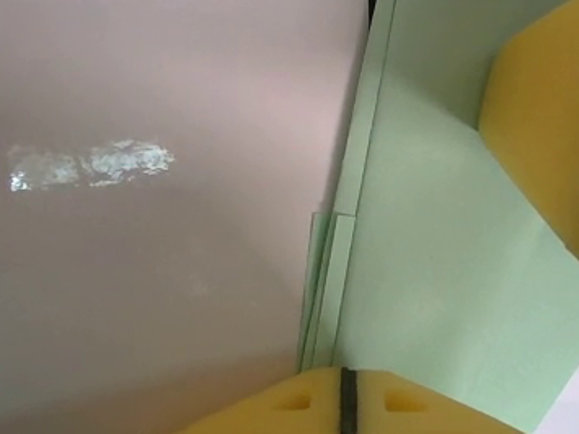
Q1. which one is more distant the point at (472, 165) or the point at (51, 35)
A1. the point at (472, 165)

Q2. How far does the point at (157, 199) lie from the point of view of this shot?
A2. 0.081 metres

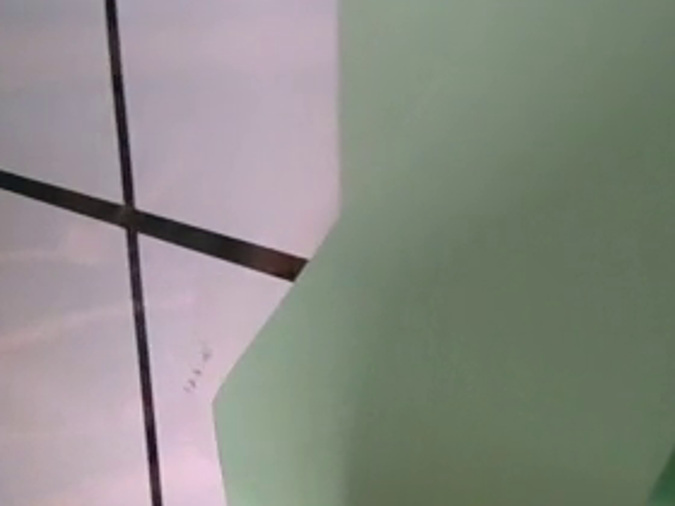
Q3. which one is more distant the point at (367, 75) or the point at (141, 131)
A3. the point at (141, 131)

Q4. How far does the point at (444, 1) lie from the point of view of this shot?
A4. 0.104 metres

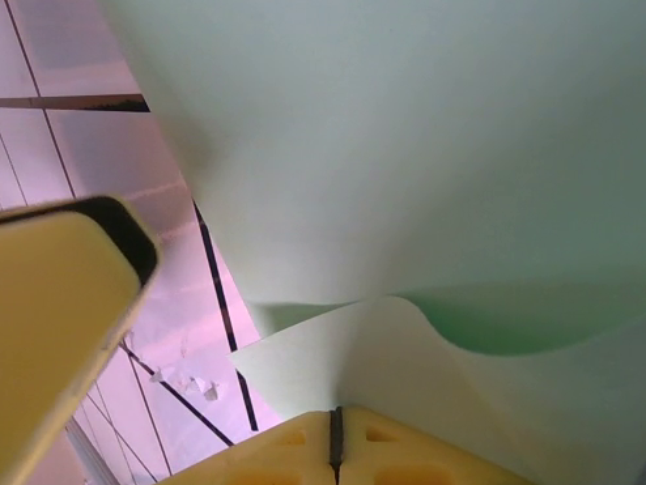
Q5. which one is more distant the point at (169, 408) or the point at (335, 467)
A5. the point at (169, 408)

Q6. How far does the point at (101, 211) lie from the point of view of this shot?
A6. 0.087 metres

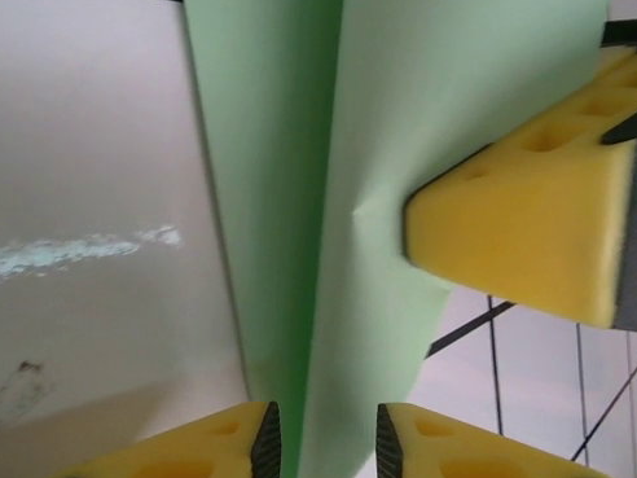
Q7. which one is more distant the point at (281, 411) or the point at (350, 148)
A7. the point at (281, 411)

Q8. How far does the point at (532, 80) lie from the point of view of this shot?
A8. 0.100 metres

